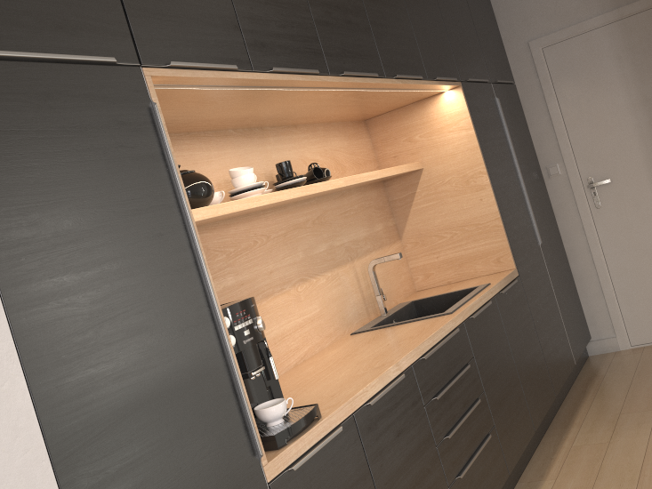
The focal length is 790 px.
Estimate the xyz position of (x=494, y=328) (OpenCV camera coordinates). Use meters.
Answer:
(0.79, 0.39, 3.72)

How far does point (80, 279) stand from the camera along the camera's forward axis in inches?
63.5

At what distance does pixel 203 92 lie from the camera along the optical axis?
237cm

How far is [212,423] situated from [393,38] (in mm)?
2214

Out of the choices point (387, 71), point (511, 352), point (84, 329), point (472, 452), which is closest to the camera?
point (84, 329)

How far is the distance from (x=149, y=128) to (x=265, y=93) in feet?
2.81

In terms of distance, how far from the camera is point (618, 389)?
4497mm

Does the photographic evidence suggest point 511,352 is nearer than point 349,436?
No

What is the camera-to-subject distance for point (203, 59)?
2.19 meters

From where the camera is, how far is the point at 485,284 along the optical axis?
3.98 metres

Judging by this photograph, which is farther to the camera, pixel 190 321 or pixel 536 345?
pixel 536 345

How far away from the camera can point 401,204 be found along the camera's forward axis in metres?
4.50

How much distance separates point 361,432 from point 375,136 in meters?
2.39

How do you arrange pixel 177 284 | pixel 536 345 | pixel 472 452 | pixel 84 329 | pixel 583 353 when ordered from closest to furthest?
pixel 84 329, pixel 177 284, pixel 472 452, pixel 536 345, pixel 583 353

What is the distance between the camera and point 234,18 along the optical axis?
7.84 ft

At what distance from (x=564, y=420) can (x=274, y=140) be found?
2.17 metres

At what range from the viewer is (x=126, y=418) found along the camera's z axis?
163 centimetres

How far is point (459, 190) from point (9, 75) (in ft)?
10.1

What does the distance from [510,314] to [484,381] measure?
25.1 inches

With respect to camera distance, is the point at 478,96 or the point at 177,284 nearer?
the point at 177,284

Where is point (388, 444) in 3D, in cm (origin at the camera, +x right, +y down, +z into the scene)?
(20, 65, 257)

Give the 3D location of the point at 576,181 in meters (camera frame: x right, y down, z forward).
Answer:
(1.65, -0.41, 5.23)

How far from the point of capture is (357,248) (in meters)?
4.04
